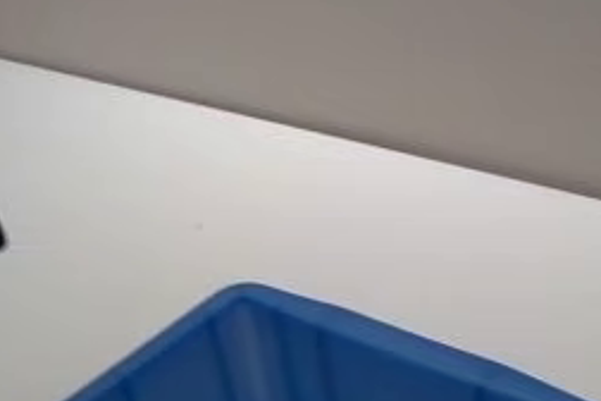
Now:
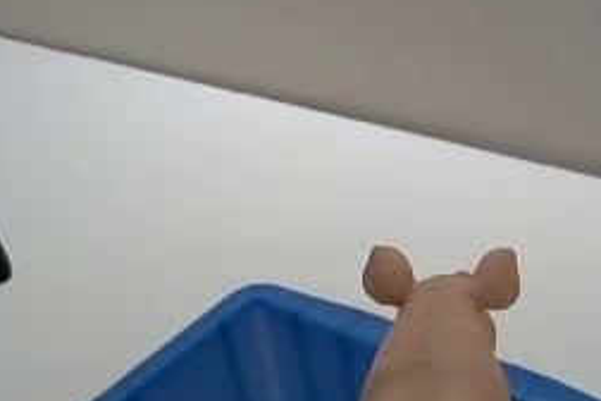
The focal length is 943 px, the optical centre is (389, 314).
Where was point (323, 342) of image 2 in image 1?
[303, 337]
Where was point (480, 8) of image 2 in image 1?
[464, 33]
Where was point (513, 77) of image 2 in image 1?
[495, 98]
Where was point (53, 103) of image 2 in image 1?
[61, 121]
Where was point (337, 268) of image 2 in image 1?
[319, 274]
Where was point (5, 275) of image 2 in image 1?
[0, 244]
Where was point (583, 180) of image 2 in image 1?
[560, 195]
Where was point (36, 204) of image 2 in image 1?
[43, 214]
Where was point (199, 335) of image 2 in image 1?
[186, 327]
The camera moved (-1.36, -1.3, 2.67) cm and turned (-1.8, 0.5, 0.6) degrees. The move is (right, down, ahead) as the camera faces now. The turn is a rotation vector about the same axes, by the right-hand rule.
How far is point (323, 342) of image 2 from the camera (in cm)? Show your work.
Same point in image 1: (303, 337)
Lens distortion: small
Without the rotation = (303, 337) rotated by (1.8, -0.5, -0.6) degrees = (295, 308)
Disparity in y = 308 - 342 = -34 px
Pixels from centre = 308 - 314 = -6 px
Depth = (focal length · move down - pixels from centre · move ahead) / disparity = (943 · (-1.3) - (-6) · 2.67) / (-34) = (-1225.9 - (-16.02)) / (-34) = -1209.88 / (-34) = 35.6 cm
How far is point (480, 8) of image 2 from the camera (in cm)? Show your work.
Same point in image 1: (464, 33)
Lens distortion: small
Without the rotation = (464, 33) rotated by (1.8, -0.5, -0.6) degrees = (453, 0)
Disparity in x = 453 - 480 = -27 px
Pixels from centre = 453 - 389 = 64 px
Depth = (focal length · move right - pixels from centre · move ahead) / disparity = (943 · (-1.36) - 64 · 2.67) / (-27) = (-1282.48 - 170.88) / (-27) = -1453.36 / (-27) = 53.8 cm
